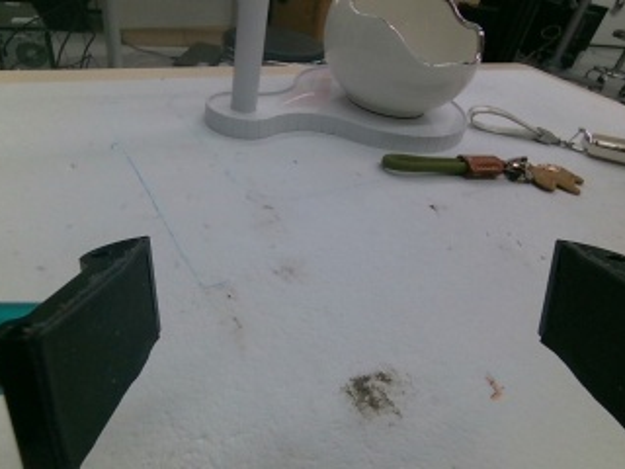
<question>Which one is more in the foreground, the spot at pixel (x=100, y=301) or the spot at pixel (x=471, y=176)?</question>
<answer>The spot at pixel (x=100, y=301)</answer>
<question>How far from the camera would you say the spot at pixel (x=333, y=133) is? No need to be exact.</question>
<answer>Roughly 350 mm</answer>
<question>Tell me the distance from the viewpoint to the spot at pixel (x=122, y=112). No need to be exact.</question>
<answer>Roughly 317 mm</answer>
